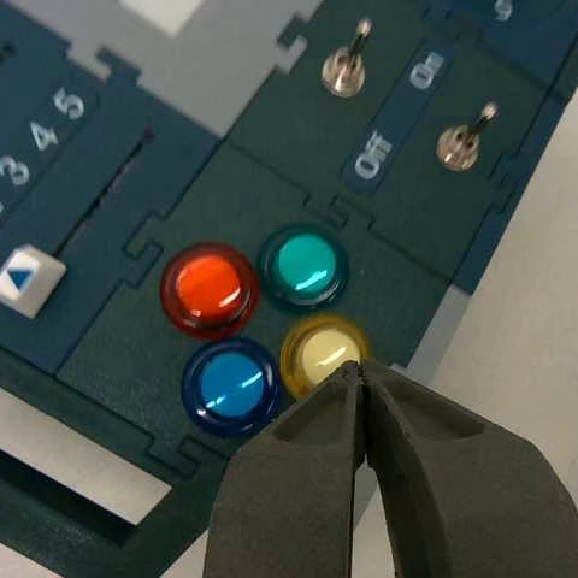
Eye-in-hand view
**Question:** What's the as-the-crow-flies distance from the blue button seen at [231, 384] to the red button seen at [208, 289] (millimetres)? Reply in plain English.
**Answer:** From the blue button seen at [231, 384] to the red button seen at [208, 289] it is 32 millimeters.

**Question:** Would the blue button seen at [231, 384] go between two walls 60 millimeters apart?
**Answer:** yes

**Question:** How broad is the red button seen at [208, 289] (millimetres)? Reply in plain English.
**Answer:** From the image, the width of the red button seen at [208, 289] is estimated at 32 millimeters.

